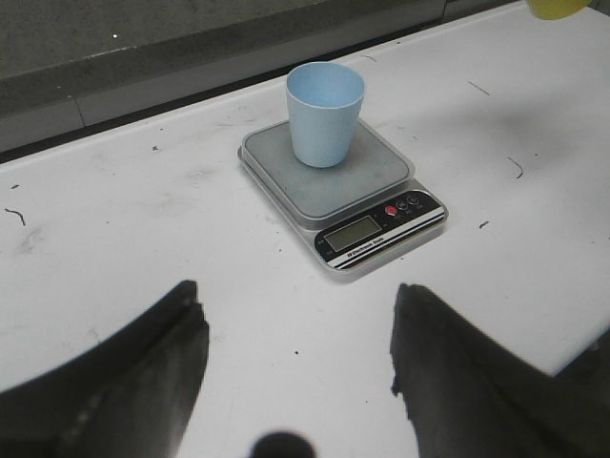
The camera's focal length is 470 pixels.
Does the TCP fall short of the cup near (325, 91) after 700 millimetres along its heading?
no
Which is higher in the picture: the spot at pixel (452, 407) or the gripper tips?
The gripper tips are higher in the picture.
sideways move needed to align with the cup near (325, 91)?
From here, 2.5 centimetres right.
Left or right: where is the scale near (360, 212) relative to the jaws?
Right, judging by the image.
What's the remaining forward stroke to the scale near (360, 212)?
Around 33.0 centimetres to go.
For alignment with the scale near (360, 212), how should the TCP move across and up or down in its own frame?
It's 5.9 centimetres right and 9.1 centimetres down in the gripper's frame.
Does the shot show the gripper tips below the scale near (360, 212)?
Yes.
